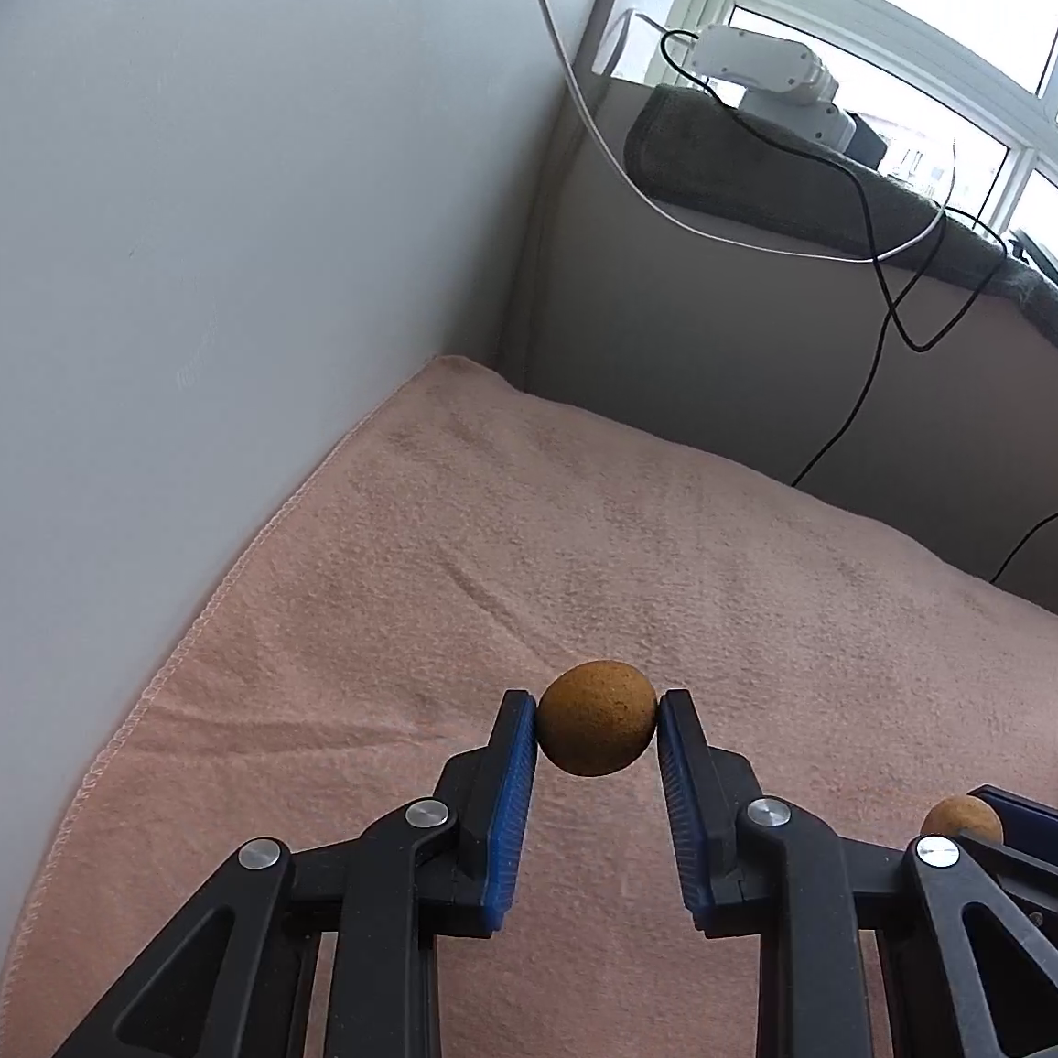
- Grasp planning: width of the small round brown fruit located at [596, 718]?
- 2.5 cm
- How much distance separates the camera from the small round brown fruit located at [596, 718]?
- 11.0 cm
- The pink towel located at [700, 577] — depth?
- 23.2 cm
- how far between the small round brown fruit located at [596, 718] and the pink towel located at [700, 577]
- 13.2 cm
